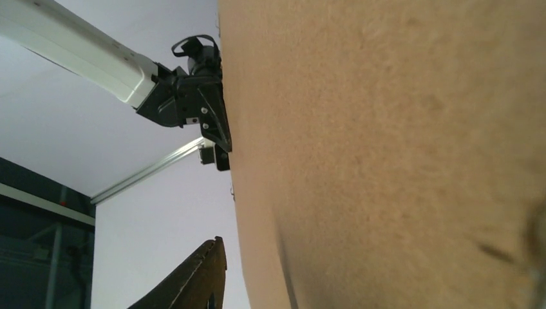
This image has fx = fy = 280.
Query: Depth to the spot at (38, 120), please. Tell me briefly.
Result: 28.9 in.
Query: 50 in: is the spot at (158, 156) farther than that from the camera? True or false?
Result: false
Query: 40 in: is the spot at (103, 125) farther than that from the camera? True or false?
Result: false
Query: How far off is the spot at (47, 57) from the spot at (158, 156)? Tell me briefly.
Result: Straight line: 26.7 in.
